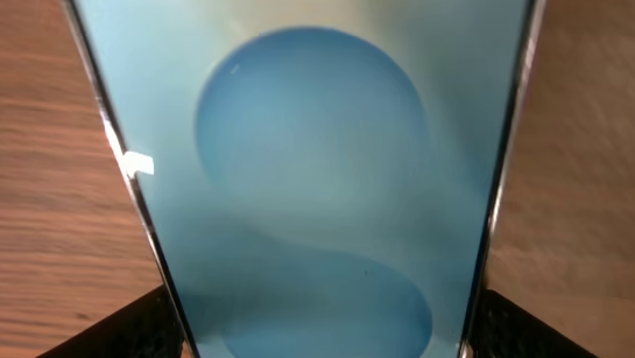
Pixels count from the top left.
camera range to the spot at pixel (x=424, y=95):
74 mm
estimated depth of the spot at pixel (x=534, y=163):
78 mm
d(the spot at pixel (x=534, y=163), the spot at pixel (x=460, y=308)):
42 mm
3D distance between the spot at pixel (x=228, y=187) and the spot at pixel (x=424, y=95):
45 mm
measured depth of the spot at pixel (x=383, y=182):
81 mm
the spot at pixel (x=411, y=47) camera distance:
69 mm
